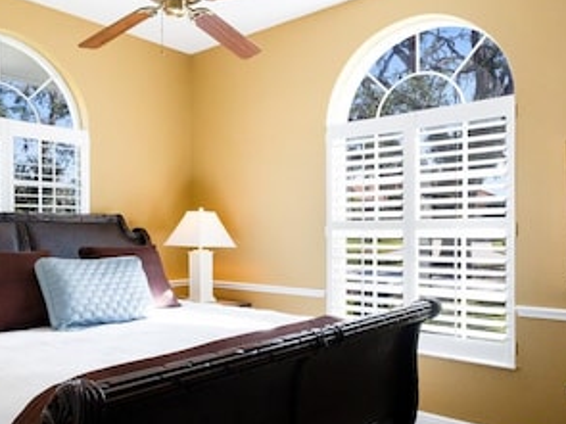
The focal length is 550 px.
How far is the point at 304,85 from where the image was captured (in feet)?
13.8

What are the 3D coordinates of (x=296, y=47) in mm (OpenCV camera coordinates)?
(85, -1248, 4249)

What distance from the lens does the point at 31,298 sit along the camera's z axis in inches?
109

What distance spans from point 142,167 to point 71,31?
116cm

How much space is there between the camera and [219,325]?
282 centimetres

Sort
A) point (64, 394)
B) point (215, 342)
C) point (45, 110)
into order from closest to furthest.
point (64, 394) → point (215, 342) → point (45, 110)

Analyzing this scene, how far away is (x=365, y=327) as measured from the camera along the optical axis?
91.7 inches

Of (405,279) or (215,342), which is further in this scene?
(405,279)

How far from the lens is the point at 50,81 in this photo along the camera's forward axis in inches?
157

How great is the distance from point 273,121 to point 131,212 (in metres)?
1.36

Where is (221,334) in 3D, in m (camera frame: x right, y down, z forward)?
(-0.30, 0.58, 2.55)

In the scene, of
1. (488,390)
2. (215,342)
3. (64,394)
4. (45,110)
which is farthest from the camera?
(45,110)

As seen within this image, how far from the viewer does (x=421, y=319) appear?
2.75 metres

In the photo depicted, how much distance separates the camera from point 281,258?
4.30m

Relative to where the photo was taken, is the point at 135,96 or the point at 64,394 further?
the point at 135,96

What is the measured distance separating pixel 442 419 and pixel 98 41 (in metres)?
3.02

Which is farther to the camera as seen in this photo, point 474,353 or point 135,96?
point 135,96

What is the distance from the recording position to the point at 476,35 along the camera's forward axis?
356cm

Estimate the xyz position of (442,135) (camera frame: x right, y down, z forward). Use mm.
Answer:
(988, -476, 3569)

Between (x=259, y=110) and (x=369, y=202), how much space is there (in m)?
1.23

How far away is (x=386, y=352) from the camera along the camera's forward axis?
8.97 ft

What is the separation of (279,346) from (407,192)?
2081 millimetres

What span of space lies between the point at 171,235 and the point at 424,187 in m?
2.12
